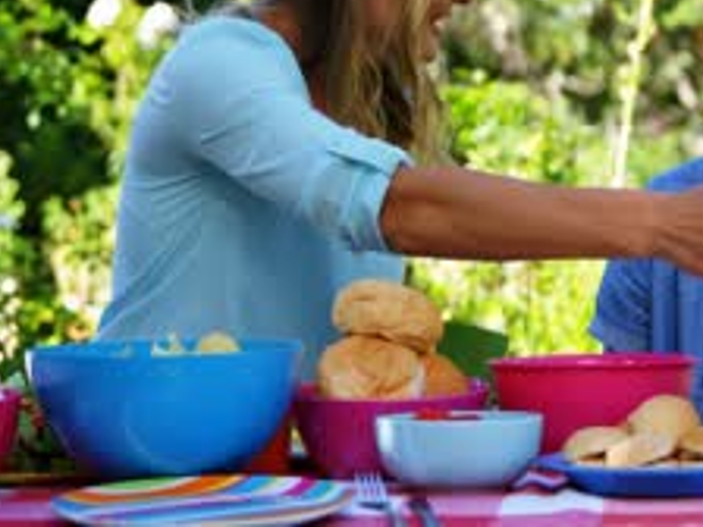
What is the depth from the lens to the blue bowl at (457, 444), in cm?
173.2
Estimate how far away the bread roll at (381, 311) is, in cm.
189.9
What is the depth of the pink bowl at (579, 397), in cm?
193.3
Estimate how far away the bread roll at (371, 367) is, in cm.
189.1
